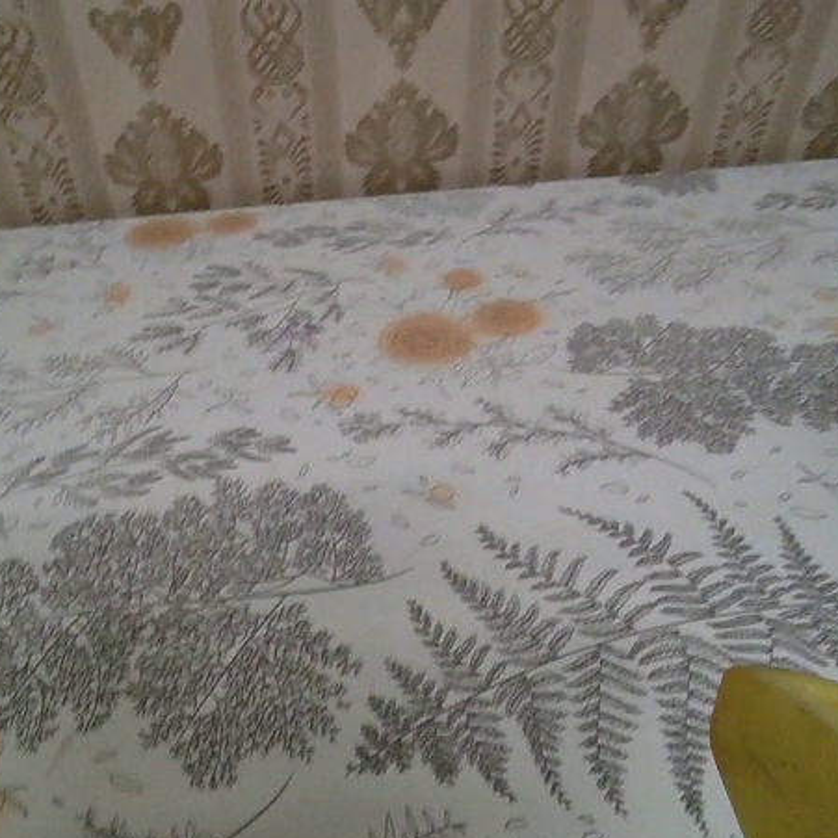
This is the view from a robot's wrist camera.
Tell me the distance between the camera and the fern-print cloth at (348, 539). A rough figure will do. 9 inches
